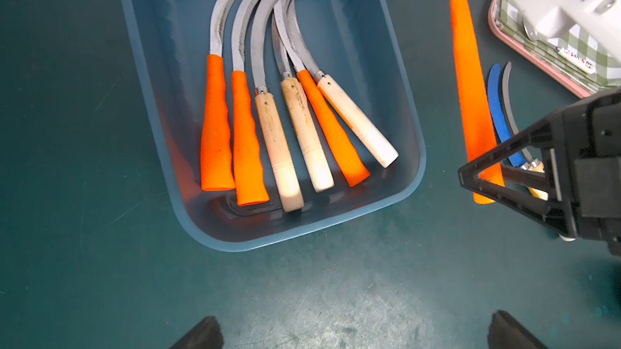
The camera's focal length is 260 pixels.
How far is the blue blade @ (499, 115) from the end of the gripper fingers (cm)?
approx 42.9 cm

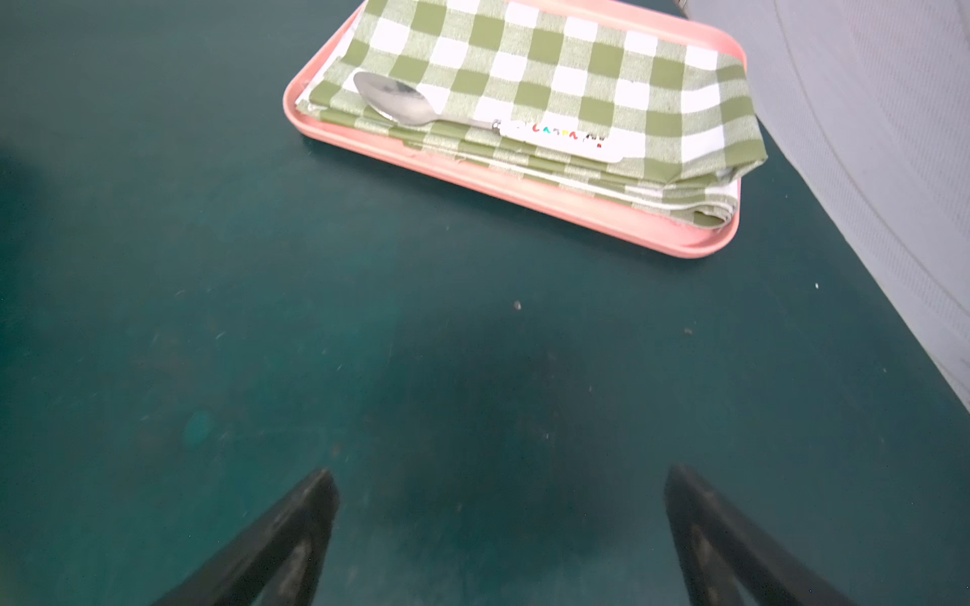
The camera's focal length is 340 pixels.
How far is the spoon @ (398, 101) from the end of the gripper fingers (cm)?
approx 23.1 cm

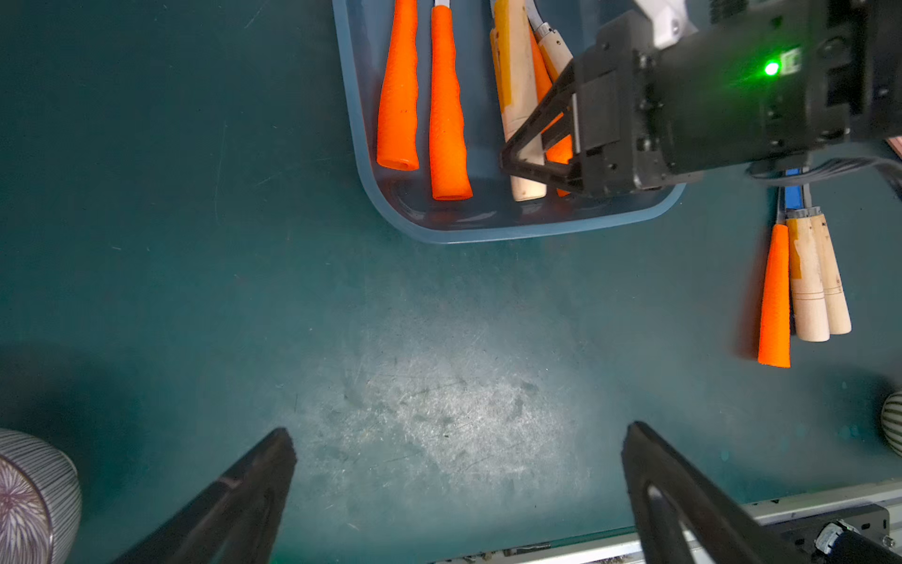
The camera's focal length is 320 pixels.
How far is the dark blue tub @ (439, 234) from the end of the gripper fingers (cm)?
approx 12.4 cm

